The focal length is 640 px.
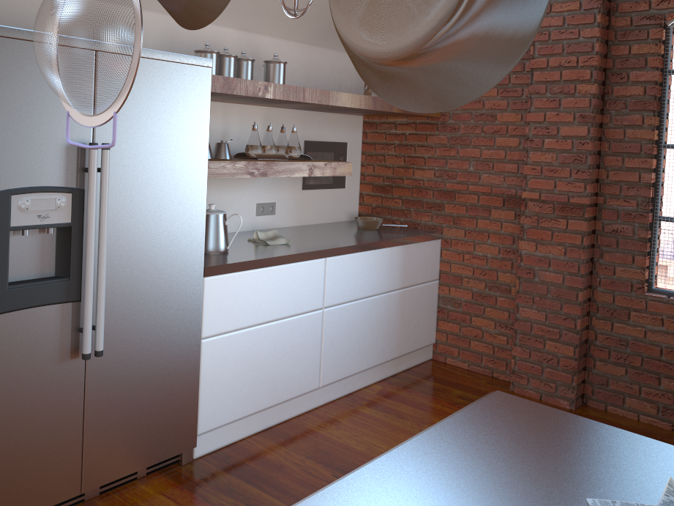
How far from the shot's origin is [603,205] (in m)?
3.65

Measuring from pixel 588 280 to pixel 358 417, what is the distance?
4.93 ft

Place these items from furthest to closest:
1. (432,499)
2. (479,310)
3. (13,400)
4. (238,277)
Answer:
(479,310)
(238,277)
(13,400)
(432,499)

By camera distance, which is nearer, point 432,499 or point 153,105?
point 432,499

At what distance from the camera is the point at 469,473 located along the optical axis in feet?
3.73

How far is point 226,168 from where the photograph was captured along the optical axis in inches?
115

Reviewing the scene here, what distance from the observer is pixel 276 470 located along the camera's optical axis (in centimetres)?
296

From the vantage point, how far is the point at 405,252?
404 centimetres

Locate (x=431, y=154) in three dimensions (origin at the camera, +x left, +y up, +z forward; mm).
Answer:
(-641, 668, 4324)

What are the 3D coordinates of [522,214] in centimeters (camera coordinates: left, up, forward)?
(-110, 23, 382)

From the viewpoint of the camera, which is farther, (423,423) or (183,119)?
(423,423)

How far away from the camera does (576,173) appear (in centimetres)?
358

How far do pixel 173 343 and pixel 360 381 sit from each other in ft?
4.71

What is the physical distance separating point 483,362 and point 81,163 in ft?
9.43

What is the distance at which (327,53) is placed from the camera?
14.0 ft

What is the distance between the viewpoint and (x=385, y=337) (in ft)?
13.1

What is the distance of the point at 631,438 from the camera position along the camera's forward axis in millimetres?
1301

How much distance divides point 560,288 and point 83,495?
261 centimetres

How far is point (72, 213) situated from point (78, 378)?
2.04ft

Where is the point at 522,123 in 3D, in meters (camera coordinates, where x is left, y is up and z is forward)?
(-1.14, 0.79, 3.90)

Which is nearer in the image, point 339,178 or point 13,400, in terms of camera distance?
point 13,400

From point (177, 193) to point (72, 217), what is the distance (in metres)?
0.46

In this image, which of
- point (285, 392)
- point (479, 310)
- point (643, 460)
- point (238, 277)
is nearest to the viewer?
point (643, 460)
